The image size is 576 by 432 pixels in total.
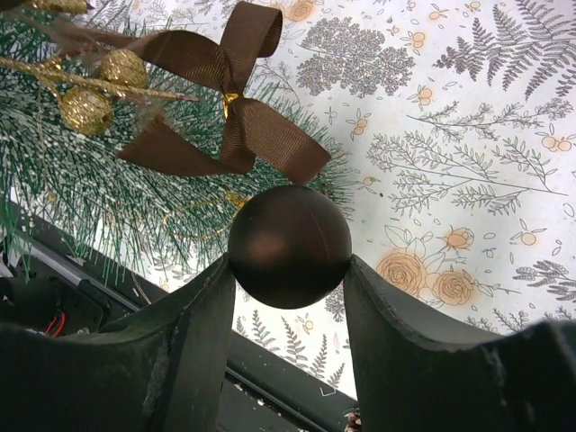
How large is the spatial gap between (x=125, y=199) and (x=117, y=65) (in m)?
0.07

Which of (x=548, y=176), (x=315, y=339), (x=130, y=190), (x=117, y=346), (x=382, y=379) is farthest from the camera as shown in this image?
(x=315, y=339)

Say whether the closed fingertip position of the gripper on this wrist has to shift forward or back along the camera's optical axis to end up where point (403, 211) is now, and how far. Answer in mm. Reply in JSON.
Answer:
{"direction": "forward", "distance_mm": 154}

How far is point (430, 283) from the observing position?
28.3 cm

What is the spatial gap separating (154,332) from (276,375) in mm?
280

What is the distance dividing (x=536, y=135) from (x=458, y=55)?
3.89 inches

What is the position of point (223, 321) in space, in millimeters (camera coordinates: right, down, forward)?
(-23, 34, 117)

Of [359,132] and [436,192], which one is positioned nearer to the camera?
[436,192]

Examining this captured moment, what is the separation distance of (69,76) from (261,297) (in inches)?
3.69

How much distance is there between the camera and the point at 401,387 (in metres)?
0.07

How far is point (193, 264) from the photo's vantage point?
0.38 meters

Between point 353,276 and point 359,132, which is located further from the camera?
point 359,132

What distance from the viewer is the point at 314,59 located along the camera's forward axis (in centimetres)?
37.3

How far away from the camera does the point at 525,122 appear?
278 millimetres

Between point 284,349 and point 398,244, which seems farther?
point 284,349

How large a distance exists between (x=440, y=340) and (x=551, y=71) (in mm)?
315

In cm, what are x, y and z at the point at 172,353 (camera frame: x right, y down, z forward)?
(-2.4, 2.7, 7.0)

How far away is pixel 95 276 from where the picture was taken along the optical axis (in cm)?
44.8

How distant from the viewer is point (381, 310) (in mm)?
86

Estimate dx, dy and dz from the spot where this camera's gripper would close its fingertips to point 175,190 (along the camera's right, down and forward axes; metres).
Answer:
(-0.053, -0.033, 0.017)

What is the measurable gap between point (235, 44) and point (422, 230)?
21.3 centimetres

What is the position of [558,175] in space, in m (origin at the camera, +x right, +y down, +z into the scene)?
(0.200, -0.033, 0.261)

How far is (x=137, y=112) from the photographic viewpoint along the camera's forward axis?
0.11 meters

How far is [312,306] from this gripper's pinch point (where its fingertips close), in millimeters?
181

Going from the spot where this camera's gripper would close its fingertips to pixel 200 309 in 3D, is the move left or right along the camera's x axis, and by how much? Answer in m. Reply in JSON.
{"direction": "left", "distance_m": 0.022}

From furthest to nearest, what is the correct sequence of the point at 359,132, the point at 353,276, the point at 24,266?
the point at 24,266
the point at 359,132
the point at 353,276

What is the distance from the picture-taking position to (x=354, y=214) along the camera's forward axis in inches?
12.62
